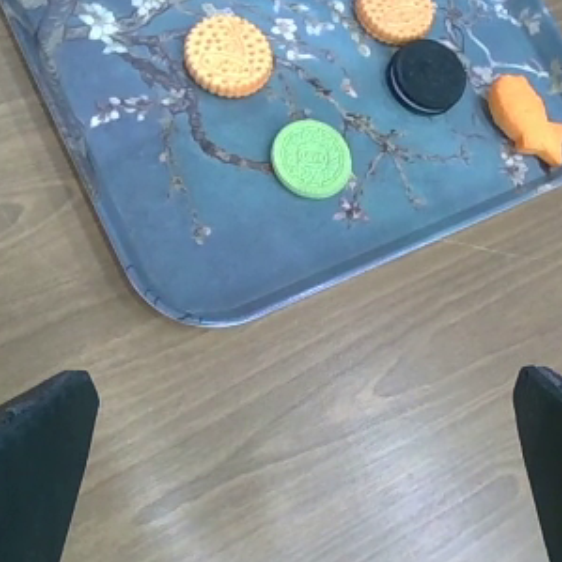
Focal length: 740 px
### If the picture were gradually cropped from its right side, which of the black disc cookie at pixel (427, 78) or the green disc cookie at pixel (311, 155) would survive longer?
The green disc cookie.

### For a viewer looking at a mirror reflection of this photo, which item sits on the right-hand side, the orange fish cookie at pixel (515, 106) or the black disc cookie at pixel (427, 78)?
The black disc cookie.

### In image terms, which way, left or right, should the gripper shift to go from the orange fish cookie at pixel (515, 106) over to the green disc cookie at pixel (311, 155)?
Left.

